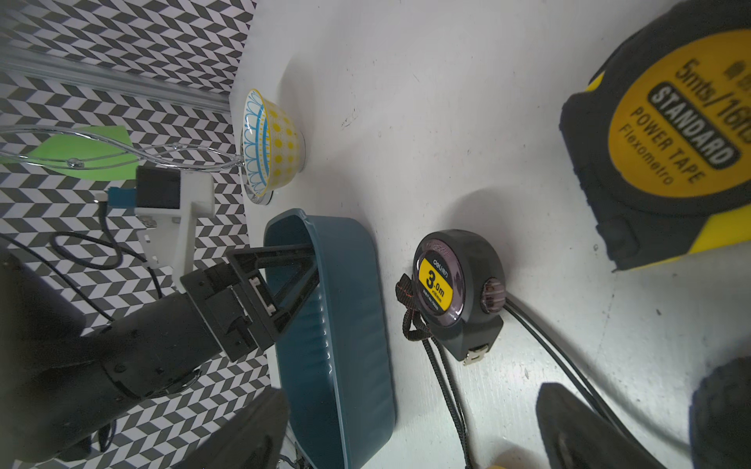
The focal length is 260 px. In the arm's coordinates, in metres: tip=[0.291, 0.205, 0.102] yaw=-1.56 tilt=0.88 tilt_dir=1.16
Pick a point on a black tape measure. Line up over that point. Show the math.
Black tape measure: pixel (450, 284)
Going straight down, the gripper lands at: (498, 330)
Gap right in the image: about -0.018 m
Gap up in the image: about 0.023 m
Image right, in the arm's axes = (cos(yaw), sin(yaw)) = (cos(-1.56), sin(-1.56)) = (0.011, -1.000)
Image up, in the arm's axes = (-sin(yaw), cos(yaw)) = (1.000, 0.011)
Move = gap right * image right + gap up * image up = -0.018 * (0.011, -1.000) + 0.023 * (1.000, 0.011) = (0.023, 0.018) m
Target = tip + move = (0.291, 0.205) + (0.023, 0.018) = (0.314, 0.223) m
Length of the move = sqrt(0.023^2 + 0.018^2) = 0.029 m
Lined up to begin with (within 0.02 m)? 0.029 >= 0.02, so no
